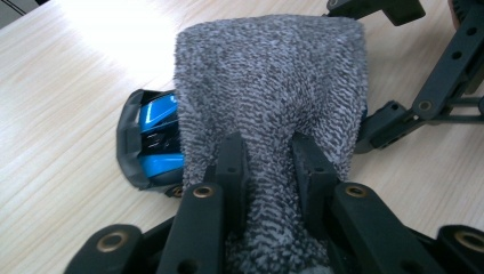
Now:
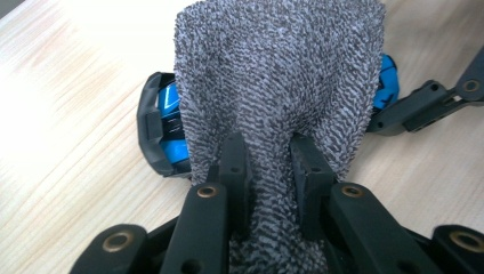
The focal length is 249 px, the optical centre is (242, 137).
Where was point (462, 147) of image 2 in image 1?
[426, 165]
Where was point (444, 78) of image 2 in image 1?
[407, 100]
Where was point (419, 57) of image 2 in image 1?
[385, 83]
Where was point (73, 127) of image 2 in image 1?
[51, 142]
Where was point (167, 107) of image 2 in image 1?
[148, 122]
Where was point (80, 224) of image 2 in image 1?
[48, 243]
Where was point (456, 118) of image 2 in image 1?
[419, 137]
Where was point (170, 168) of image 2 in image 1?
[147, 181]
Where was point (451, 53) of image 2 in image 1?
[413, 79]
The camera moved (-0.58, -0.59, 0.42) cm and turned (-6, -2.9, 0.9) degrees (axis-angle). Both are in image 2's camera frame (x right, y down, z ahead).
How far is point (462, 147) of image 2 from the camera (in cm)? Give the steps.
Same point in image 1: (426, 165)
Lens distortion: small
With the camera's turn undone = (426, 165) rotated by (6, 2.9, -0.9) degrees = (445, 136)
Disparity in x = 445 − 462 = -17 px
Pixels from centre = 445 − 242 = 203 px
Depth = (focal length × move right − pixels from centre × move ahead) ÷ disparity = (249 × (-0.58) − 203 × 0.42) ÷ (-17) = (-144.42 − 85.26) ÷ (-17) = -229.68 ÷ (-17) = 13.5 cm
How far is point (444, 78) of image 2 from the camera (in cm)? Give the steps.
Same point in image 1: (407, 100)
Lens distortion: small
With the camera's turn undone = (407, 100) rotated by (6, 2.9, -0.9) degrees = (429, 68)
Disparity in x = 429 − 444 = -15 px
Pixels from centre = 429 − 242 = 187 px
Depth = (focal length × move right − pixels from centre × move ahead) ÷ disparity = (249 × (-0.58) − 187 × 0.42) ÷ (-15) = (-144.42 − 78.54) ÷ (-15) = -222.96 ÷ (-15) = 14.9 cm
